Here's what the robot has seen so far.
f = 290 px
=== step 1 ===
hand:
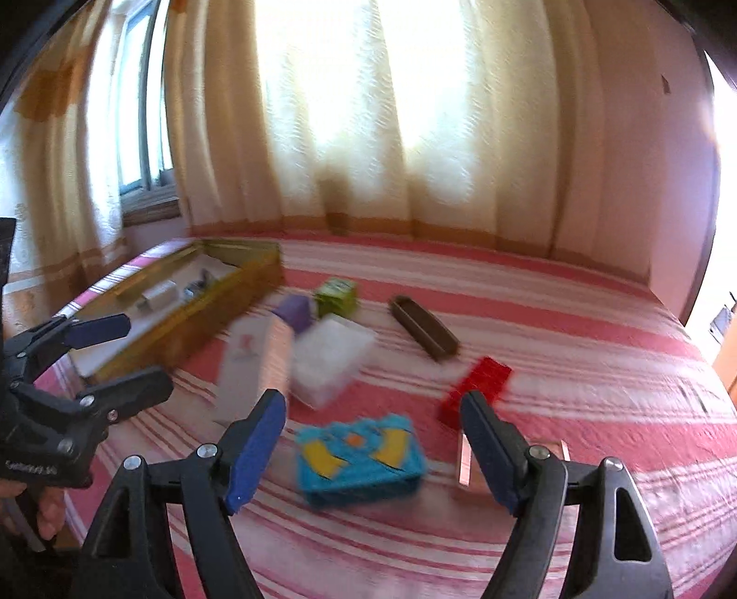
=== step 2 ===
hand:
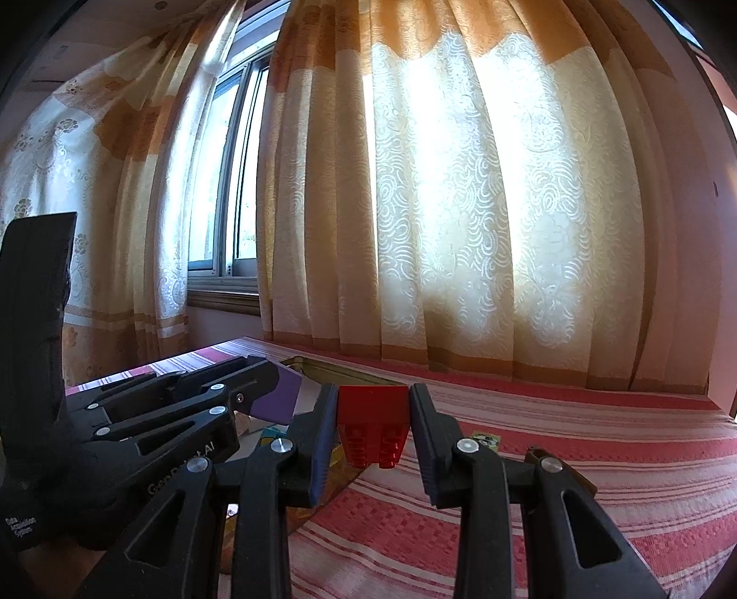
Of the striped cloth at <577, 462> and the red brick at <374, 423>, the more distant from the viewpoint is the striped cloth.
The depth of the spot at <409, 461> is 25.3 centimetres.
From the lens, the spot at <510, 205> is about 42.3 centimetres away.
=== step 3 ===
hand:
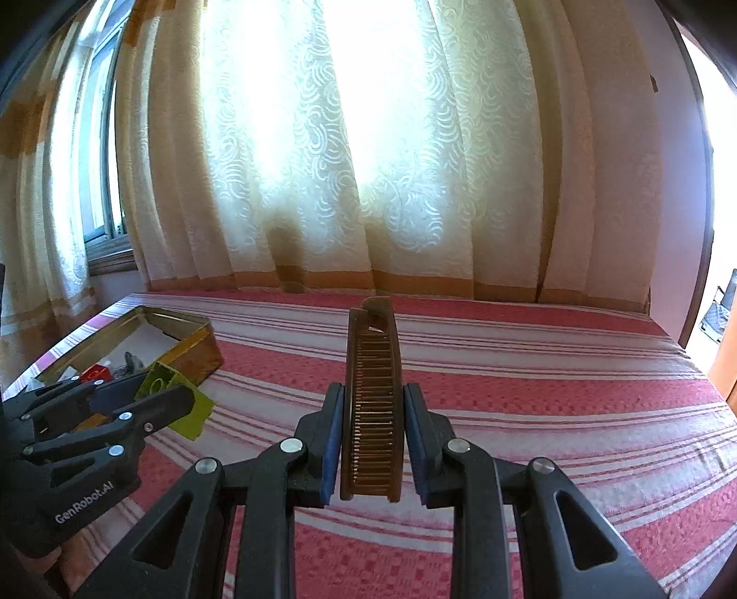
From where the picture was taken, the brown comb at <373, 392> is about 11.3 centimetres away.
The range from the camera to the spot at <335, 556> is 10.7 centimetres.
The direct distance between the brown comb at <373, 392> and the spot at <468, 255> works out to 32.0 centimetres.
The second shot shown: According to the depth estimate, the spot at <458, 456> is 6.9 centimetres from the camera.
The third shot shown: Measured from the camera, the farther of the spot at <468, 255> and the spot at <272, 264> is the spot at <272, 264>.
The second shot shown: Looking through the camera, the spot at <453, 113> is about 42.6 centimetres away.
